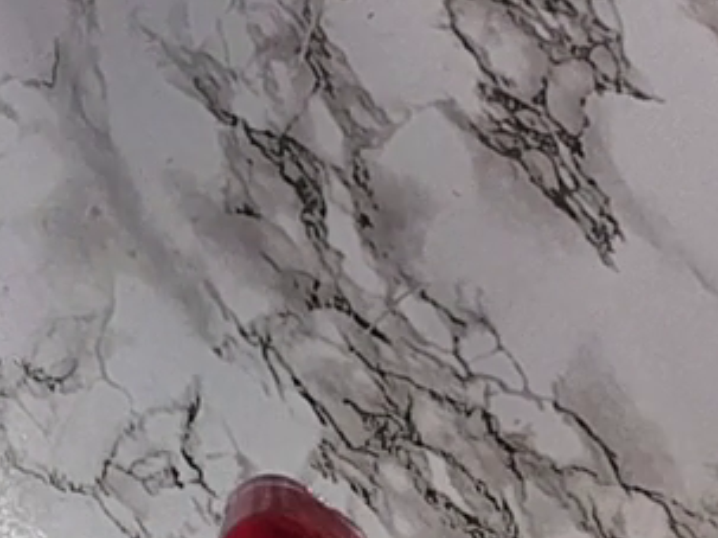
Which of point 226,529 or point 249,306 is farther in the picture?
point 249,306

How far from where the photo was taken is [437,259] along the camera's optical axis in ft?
0.817

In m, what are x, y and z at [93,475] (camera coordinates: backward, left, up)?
(-0.241, 0.082, -0.065)

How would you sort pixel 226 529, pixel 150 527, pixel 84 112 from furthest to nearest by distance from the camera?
pixel 84 112 > pixel 150 527 > pixel 226 529

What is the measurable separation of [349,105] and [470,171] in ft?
0.143

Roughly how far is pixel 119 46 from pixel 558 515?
0.208 metres

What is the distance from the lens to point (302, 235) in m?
0.251

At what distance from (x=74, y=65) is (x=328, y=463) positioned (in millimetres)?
156

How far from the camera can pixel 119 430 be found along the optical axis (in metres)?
0.243

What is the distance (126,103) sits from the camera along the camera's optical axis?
25.9 cm

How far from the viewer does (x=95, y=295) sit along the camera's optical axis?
0.250m

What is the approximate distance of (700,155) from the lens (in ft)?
0.826

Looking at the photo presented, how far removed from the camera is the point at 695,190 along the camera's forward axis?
0.250 metres

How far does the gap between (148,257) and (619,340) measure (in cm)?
14.9

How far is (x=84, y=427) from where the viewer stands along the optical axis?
0.799 feet

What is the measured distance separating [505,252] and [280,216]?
0.070 m

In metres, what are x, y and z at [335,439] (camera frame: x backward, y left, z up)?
(-0.242, 0.007, -0.051)

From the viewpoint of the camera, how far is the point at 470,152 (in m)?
0.254

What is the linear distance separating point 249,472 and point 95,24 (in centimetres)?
15.9

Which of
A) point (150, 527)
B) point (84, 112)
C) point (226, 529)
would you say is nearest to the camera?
point (226, 529)

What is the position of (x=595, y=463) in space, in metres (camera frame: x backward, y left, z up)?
(-0.239, -0.073, -0.059)

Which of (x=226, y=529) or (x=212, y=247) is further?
(x=212, y=247)

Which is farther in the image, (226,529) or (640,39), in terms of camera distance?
(640,39)
